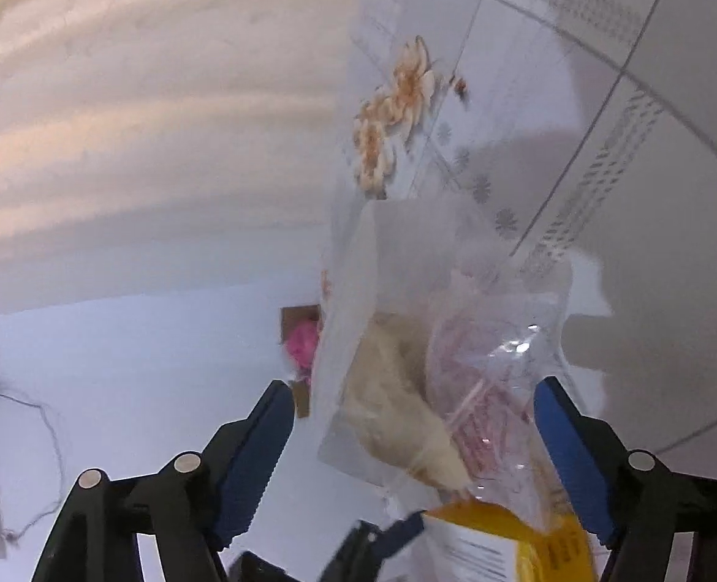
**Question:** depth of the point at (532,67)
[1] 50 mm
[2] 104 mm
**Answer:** [2] 104 mm

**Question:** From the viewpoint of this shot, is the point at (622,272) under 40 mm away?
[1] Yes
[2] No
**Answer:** [2] No

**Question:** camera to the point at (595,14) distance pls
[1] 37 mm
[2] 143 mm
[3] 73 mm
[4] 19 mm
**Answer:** [3] 73 mm

